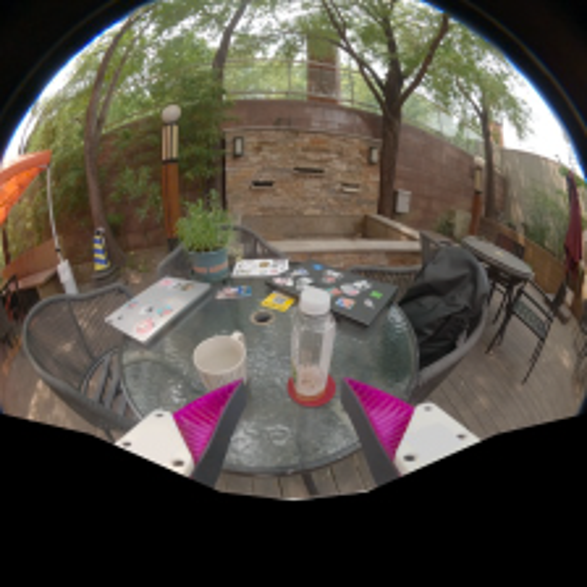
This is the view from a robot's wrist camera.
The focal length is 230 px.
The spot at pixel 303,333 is 14.7 cm above the work surface.
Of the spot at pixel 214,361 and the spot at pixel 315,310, the spot at pixel 315,310 is higher.
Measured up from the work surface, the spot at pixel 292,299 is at 0.0 cm.
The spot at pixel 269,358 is 0.0 cm above the work surface.
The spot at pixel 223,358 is 4.0 cm above the work surface.
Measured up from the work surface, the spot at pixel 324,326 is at 15.9 cm.
